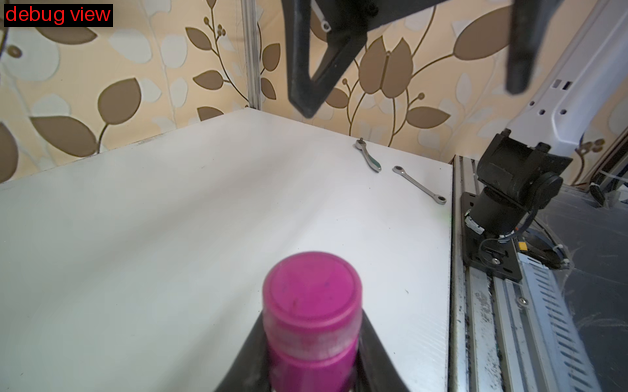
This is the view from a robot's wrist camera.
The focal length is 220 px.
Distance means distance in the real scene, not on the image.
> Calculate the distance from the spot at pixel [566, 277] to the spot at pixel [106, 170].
around 79.1 cm
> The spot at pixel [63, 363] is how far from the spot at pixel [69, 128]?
around 45.3 cm
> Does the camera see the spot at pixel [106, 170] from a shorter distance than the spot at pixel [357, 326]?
no
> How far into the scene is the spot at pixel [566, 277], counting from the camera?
around 30.7 cm
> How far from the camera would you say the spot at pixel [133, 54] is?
around 49.7 cm
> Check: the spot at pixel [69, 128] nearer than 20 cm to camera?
no
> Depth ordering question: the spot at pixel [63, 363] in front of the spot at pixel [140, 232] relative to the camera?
yes
